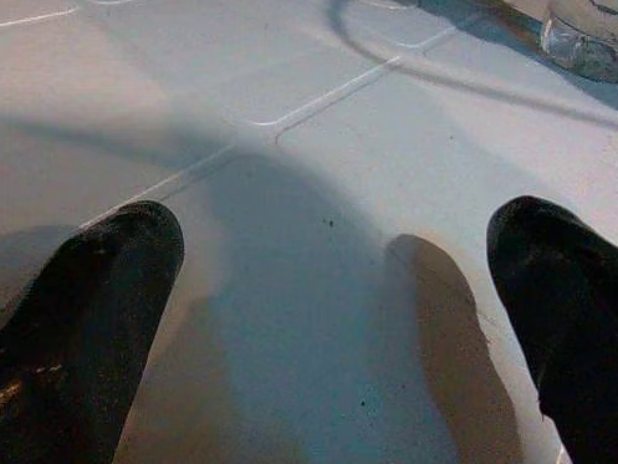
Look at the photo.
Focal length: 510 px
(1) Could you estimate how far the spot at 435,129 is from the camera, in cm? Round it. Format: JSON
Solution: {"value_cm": 18}
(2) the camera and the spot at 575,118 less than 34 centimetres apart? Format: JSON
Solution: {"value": true}
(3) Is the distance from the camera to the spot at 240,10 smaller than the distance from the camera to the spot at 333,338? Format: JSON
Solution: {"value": false}
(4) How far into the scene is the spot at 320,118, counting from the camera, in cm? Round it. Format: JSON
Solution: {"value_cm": 17}
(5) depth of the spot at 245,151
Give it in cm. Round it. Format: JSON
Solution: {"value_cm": 15}
